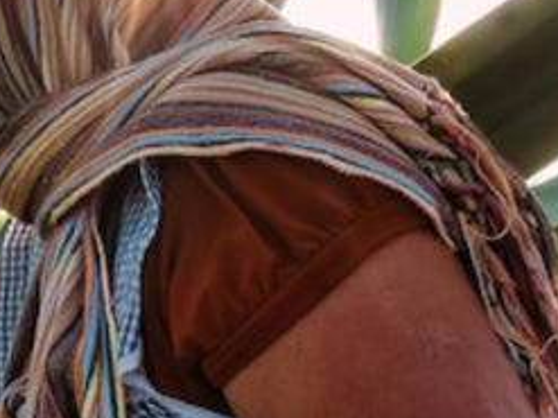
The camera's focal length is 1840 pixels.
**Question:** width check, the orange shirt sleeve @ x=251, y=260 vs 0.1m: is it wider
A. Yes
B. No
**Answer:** A.

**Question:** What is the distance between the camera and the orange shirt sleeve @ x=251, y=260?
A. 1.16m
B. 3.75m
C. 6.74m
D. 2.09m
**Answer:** A.

